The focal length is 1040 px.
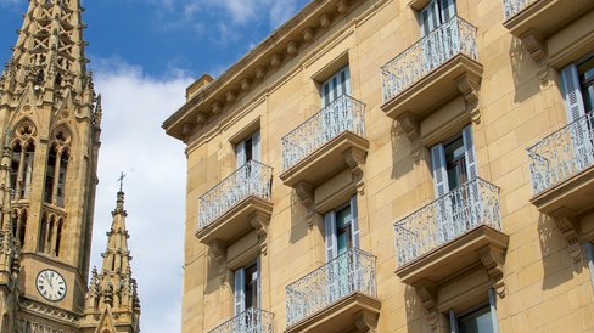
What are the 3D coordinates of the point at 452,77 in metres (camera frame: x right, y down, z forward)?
(2.45, -1.41, 16.60)

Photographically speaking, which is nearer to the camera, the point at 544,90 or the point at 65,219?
the point at 544,90

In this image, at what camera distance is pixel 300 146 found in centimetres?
1924

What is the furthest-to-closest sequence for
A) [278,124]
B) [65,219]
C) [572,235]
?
[65,219] → [278,124] → [572,235]

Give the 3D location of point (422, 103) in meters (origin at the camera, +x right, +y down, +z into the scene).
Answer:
(2.05, -1.02, 17.10)

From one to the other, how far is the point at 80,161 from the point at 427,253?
179ft

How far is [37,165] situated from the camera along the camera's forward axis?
214 ft

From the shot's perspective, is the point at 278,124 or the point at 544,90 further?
the point at 278,124

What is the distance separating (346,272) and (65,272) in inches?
1894

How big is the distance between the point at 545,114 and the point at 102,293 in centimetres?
4960

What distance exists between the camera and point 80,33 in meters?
77.0

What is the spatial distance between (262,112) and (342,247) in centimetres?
431

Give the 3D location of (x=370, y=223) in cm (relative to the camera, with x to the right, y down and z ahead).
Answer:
(122, 94, 1736)

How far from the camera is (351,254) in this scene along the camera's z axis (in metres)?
17.1

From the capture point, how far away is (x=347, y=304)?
53.5 ft

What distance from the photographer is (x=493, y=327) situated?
1472 cm

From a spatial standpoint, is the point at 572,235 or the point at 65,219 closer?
the point at 572,235

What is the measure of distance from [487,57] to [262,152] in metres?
5.65

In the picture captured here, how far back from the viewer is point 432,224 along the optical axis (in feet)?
52.3

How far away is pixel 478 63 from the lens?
54.3 ft

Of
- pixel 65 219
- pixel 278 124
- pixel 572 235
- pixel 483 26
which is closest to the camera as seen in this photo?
pixel 572 235

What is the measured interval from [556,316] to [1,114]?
191ft

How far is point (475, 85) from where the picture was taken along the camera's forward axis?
16.5m
